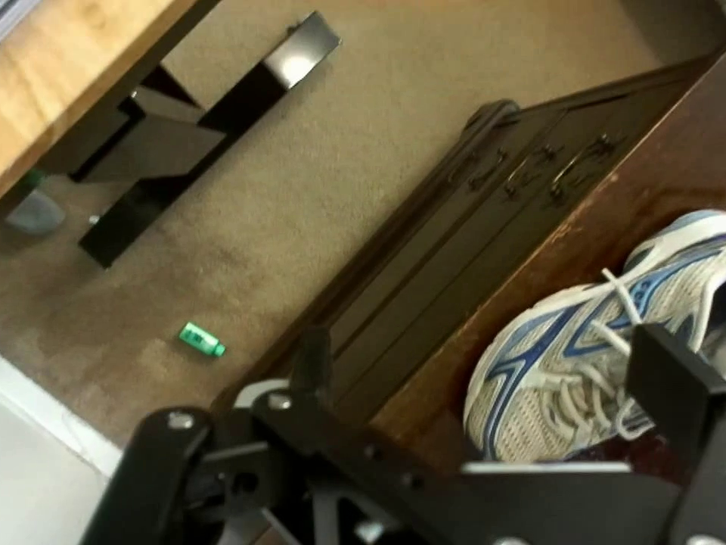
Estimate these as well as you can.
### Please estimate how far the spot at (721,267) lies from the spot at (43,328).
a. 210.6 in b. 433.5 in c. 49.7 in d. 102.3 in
c.

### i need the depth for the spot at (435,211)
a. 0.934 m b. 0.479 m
a.

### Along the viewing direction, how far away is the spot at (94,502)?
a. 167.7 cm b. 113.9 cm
b.

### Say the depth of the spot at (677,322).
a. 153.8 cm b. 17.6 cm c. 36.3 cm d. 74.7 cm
c.

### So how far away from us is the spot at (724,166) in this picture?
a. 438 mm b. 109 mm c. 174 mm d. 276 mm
a.

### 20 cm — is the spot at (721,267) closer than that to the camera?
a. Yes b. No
b.

